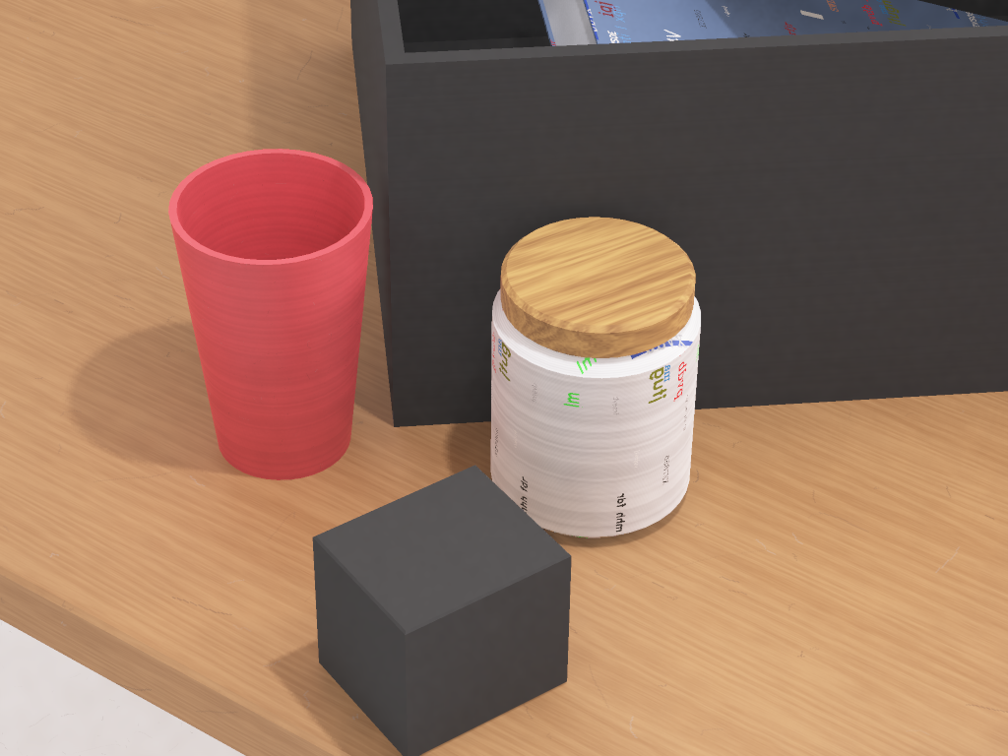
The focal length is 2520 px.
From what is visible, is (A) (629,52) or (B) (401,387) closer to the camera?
(A) (629,52)

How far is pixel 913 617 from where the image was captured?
0.933 metres

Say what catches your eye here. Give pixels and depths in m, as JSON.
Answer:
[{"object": "box", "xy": [442, 610], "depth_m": 0.844}, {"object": "jar", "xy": [595, 376], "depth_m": 0.910}]

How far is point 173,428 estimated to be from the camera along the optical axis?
3.329 ft

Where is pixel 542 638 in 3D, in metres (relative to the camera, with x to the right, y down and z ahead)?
(0.014, 0.091, 0.882)

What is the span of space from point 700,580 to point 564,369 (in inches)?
3.99

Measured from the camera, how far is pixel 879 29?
1.140 m

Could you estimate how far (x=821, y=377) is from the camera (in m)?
1.024

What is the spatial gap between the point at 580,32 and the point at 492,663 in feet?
1.041

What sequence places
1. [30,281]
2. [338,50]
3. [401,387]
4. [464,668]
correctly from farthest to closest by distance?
1. [338,50]
2. [30,281]
3. [401,387]
4. [464,668]

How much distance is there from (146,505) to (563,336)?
18.8 cm

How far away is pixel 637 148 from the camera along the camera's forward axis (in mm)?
945

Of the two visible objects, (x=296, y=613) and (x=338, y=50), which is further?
(x=338, y=50)

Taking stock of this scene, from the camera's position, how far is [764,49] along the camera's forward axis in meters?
0.924

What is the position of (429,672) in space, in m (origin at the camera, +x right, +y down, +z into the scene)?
(-0.025, 0.100, 0.854)

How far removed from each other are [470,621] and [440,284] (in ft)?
0.560

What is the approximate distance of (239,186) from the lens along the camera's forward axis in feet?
3.191

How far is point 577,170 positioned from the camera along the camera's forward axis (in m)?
0.948
